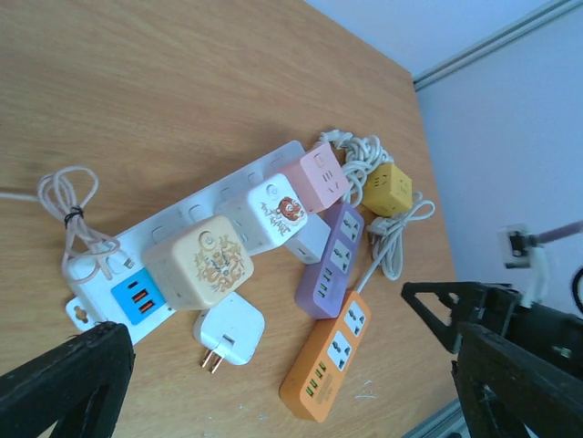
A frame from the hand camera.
Prompt: Give your best guess for how wide the beige cube plug at (x=201, y=264) is.
A) 10.2 cm
B) 5.2 cm
C) 7.3 cm
D) 3.7 cm
Response: C

Prompt: I want to know how far the beige cube plug at (x=201, y=264) is from the white plug at (x=230, y=328).
A) 5.8 cm
B) 21.8 cm
C) 11.2 cm
Response: C

Prompt: Distance of the white power strip at (x=94, y=306) from the lens?
A) 25.7 cm
B) 38.4 cm
C) 11.5 cm
D) 17.1 cm
Response: A

Prompt: Is the beige cube plug at (x=201, y=264) nearer to the camera than the white plug at (x=230, y=328), or the other way round?
A) the white plug
B) the beige cube plug
Response: B

